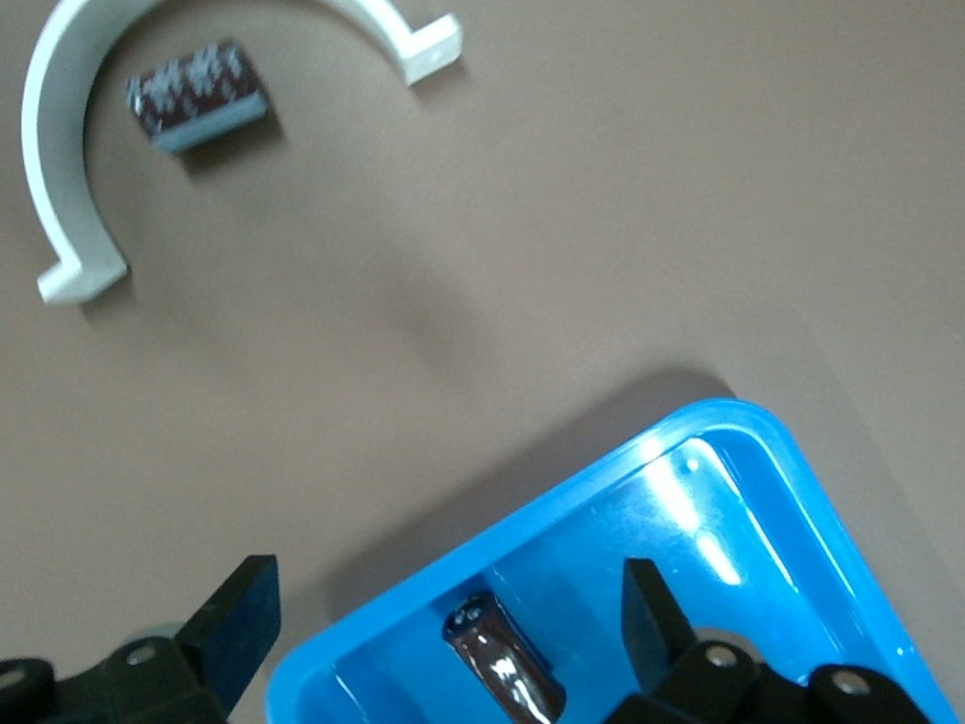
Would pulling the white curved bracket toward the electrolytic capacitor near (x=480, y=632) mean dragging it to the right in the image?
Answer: yes
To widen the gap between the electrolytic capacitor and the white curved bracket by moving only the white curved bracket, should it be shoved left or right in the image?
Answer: left
